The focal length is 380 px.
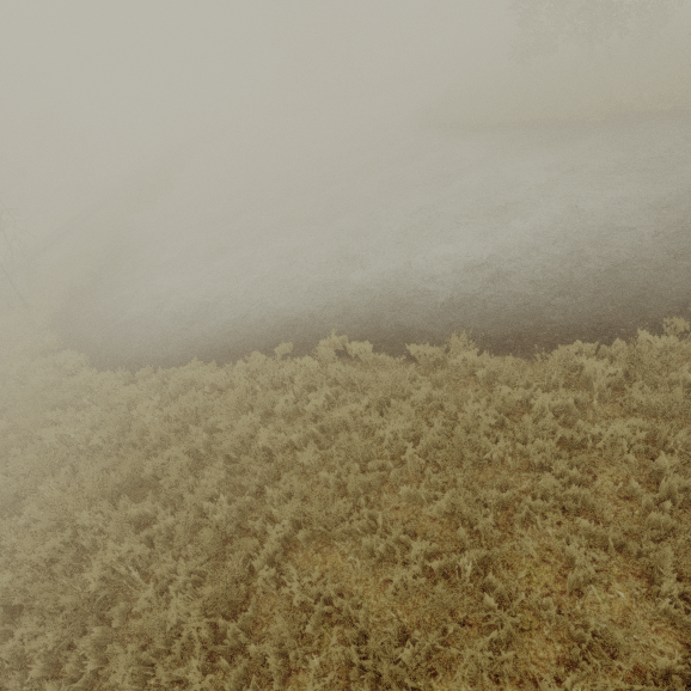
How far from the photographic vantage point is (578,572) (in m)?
3.84

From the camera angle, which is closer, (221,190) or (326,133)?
(221,190)

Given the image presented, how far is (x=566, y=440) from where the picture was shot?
213 inches

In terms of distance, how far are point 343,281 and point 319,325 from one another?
2.26 meters

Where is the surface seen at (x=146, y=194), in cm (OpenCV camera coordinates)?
(-1428, -1083, 2831)

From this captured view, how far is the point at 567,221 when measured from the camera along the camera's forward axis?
10560 mm

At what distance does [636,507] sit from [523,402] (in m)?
1.96

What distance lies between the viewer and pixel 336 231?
1509cm

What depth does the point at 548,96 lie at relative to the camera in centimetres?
2034

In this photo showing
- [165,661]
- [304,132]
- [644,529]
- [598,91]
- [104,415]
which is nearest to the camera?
[644,529]

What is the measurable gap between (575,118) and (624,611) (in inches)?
800

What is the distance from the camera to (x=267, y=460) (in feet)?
21.9

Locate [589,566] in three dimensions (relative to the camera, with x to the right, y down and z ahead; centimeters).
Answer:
(253, 229, 382)

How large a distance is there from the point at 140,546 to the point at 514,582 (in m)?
5.14

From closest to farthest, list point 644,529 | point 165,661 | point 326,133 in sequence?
point 644,529 → point 165,661 → point 326,133

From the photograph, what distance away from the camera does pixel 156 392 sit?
9.05 meters

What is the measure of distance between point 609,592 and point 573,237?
28.2 ft

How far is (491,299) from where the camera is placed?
341 inches

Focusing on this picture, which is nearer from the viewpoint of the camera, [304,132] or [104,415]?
[104,415]

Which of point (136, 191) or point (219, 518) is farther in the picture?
point (136, 191)

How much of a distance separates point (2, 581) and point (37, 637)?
4.17ft

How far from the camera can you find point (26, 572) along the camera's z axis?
5995mm

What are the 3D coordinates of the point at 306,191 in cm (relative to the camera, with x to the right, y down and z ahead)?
(-208, -827, 2104)
